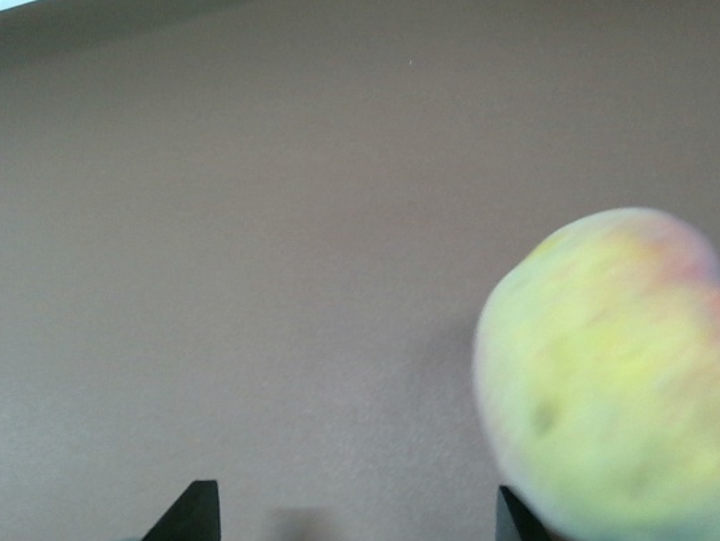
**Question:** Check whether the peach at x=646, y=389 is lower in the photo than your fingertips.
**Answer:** No.

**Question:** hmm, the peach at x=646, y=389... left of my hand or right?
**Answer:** Going by the photo, right.

